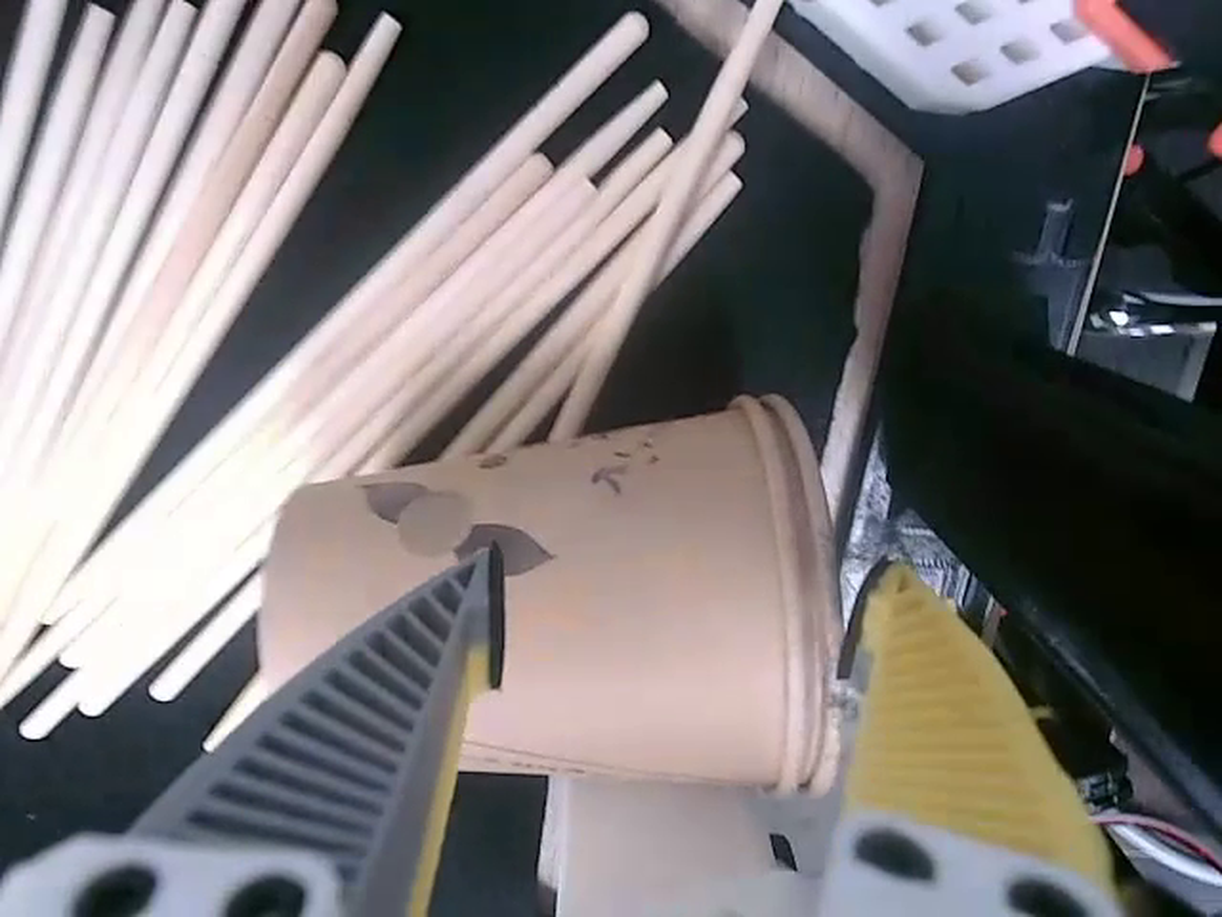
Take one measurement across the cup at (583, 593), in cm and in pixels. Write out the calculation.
Real span ≈ 9.7 cm
Edges: (262, 593), (835, 593)
Span in the image = 835 − 262 = 573 px
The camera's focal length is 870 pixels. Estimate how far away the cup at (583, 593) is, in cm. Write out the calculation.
Depth = focal length × real span ÷ span in the image = 870 × 9.7 ÷ 573 = 14.7 cm
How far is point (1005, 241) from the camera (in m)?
0.186
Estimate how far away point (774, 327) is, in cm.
19.6
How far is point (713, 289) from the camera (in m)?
0.194
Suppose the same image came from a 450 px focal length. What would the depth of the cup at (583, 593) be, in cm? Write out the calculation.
Depth = focal length × real span ÷ span in the image = 450 × 9.7 ÷ 573 = 7.6 cm
